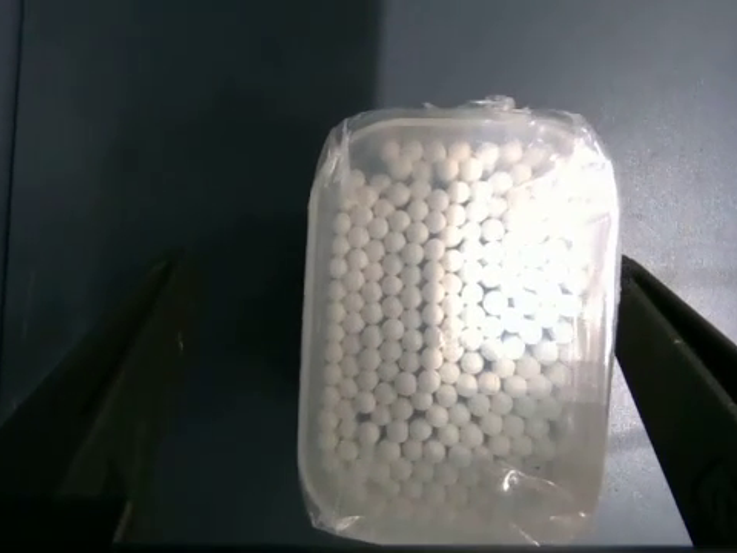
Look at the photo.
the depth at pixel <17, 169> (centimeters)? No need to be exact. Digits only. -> 20
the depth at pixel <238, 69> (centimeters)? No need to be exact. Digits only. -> 19
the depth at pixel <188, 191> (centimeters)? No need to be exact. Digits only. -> 19
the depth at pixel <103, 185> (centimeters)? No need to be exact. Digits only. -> 20
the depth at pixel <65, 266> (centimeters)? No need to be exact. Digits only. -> 20
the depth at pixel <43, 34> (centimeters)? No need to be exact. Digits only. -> 20
